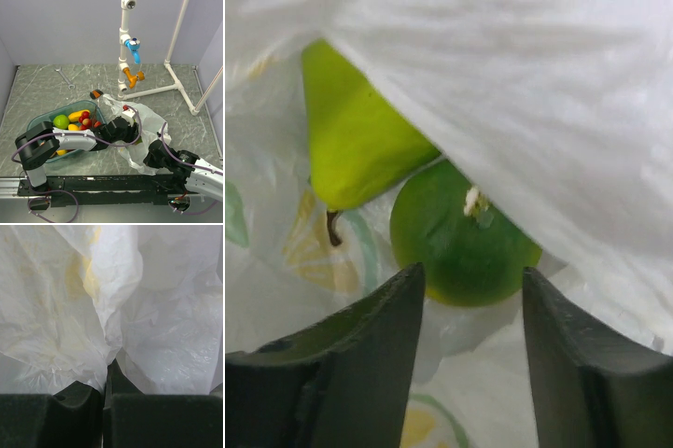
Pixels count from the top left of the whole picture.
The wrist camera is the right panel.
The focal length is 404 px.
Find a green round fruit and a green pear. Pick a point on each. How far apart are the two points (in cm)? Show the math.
Green round fruit: at (463, 234), depth ≈ 17.5 cm
Green pear: at (356, 131), depth ≈ 18.0 cm
Offset across the image ≈ 6.7 cm
Depth offset = 18.0 − 17.5 = 0.5 cm
Total distance = √(offset across the image² + depth offset²) = √(6.7² + 0.5²) = 6.7 cm
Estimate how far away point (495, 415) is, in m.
0.217
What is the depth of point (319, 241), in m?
0.201
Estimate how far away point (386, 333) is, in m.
0.092
